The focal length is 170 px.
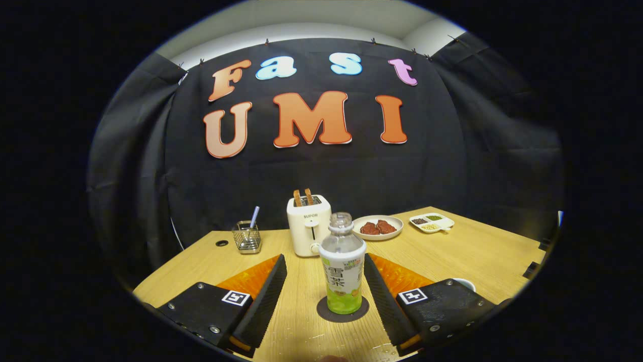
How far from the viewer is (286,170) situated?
69.7 centimetres

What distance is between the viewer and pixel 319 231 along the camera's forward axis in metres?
0.389

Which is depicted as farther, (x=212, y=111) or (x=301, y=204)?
(x=212, y=111)

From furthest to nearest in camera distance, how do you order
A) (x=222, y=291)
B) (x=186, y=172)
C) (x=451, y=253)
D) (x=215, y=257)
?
(x=186, y=172) → (x=215, y=257) → (x=451, y=253) → (x=222, y=291)

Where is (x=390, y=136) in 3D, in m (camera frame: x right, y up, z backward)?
(0.333, 0.251, -0.736)

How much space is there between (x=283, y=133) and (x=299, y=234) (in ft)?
1.659

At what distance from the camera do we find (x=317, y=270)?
1.019ft

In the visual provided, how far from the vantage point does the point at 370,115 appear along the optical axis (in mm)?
722

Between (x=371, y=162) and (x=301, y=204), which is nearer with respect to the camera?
(x=301, y=204)

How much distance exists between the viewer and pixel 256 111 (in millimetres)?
679

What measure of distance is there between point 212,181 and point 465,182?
5.012 feet

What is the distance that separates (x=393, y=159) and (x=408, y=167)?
104 mm

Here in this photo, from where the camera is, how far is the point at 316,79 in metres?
0.698

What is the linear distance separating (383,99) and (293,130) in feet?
1.653

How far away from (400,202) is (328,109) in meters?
0.621

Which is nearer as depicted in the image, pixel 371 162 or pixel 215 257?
pixel 215 257

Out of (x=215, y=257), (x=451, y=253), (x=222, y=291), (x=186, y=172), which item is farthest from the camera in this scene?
(x=186, y=172)

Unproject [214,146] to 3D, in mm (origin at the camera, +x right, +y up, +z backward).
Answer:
(-527, 198, -678)

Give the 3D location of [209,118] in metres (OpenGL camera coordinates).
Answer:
(-0.589, 0.385, -0.669)

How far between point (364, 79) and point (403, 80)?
0.957 ft

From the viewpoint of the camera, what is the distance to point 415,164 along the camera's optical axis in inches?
29.94

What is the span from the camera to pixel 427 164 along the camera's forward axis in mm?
772

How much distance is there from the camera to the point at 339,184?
712 mm
